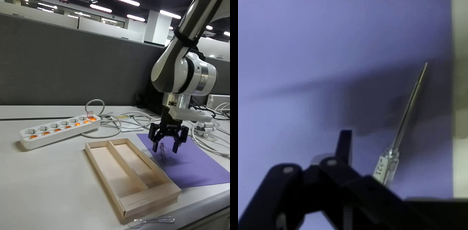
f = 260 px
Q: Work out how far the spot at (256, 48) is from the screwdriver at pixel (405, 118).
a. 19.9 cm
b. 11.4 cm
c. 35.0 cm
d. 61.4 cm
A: b
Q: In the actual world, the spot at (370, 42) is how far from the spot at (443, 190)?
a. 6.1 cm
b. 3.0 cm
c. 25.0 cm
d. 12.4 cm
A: d
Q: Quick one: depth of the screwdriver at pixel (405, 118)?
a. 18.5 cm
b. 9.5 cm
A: a
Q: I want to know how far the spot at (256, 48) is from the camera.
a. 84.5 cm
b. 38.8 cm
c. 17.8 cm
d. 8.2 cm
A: c
